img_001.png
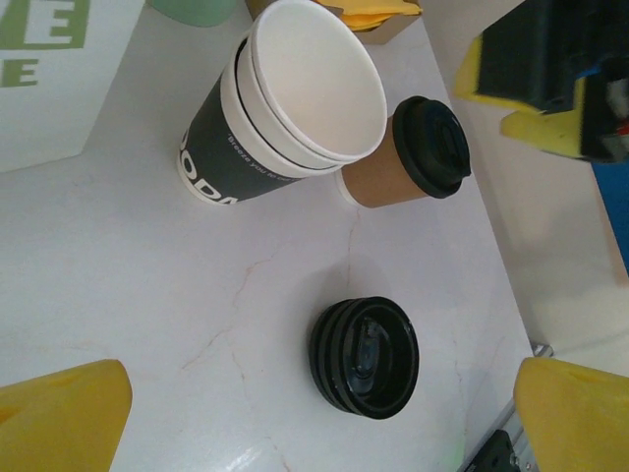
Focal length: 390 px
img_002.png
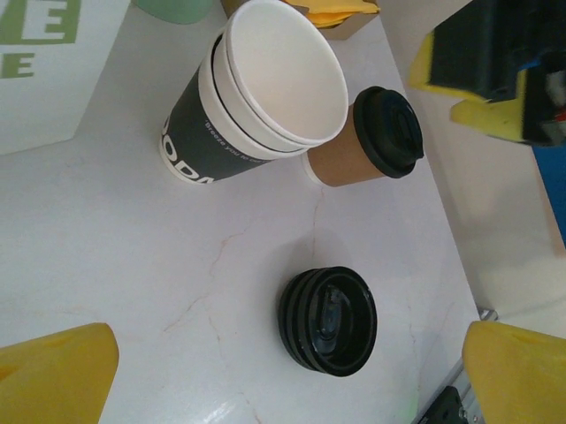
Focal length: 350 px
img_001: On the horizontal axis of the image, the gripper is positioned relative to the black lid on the left.
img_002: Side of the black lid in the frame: right.
